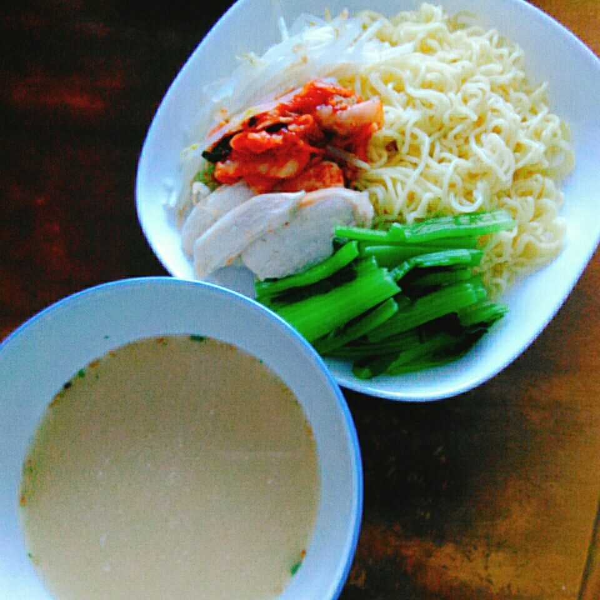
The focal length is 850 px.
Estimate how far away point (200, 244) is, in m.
0.42
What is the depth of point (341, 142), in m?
0.42
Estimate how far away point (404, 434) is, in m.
0.42
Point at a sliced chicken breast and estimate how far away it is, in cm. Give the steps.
Pixel: (280, 231)
Opposite edges: (194, 257), (371, 205)
Size in pixels = sqrt((371 - 194)**2 + (257 - 205)**2) = 184 px
Actual size ~ 9.0 cm
Distance = focal length * actual size / size in pixels = 850 * 9.0 / 184 = 41.6 cm
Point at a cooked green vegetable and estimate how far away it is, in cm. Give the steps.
Pixel: (379, 302)
Opposite edges: (283, 317), (514, 225)
Size in pixels = sqrt((514 - 283)**2 + (317 - 225)**2) = 249 px
Actual size ~ 12.0 cm
Distance = focal length * actual size / size in pixels = 850 * 12.0 / 249 = 41.0 cm
